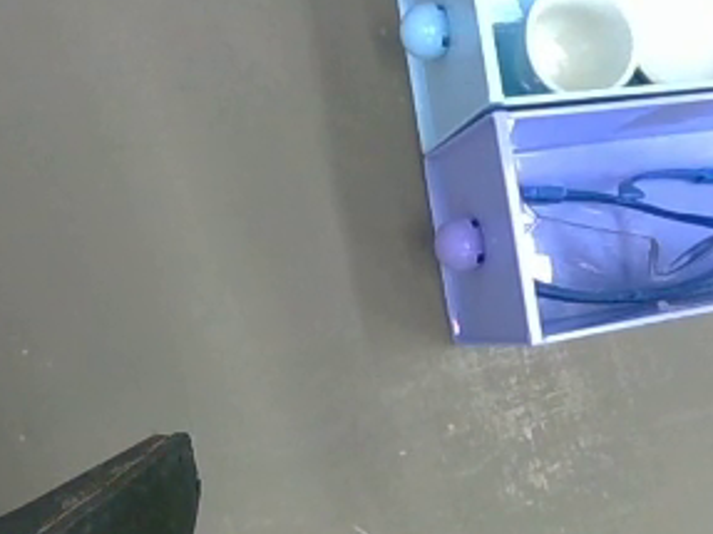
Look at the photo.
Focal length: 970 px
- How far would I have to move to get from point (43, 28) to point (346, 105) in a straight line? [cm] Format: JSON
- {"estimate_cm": 10.8}
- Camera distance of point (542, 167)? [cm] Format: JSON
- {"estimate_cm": 38.2}
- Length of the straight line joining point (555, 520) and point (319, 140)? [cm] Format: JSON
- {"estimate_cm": 17.3}
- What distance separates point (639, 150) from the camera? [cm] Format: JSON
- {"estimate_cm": 39.3}
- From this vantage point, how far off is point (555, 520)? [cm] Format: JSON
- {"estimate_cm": 37.2}
